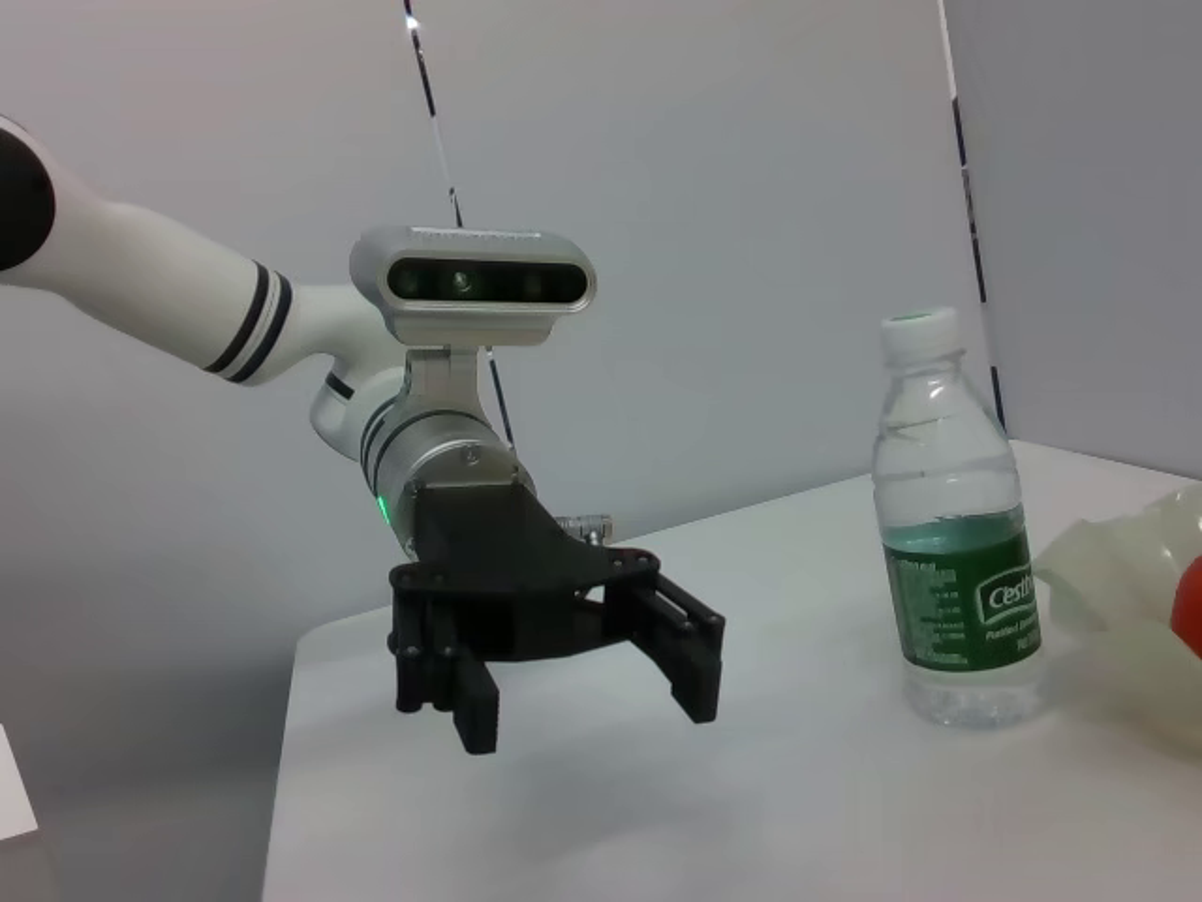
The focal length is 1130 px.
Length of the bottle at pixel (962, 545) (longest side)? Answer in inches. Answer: 6.9
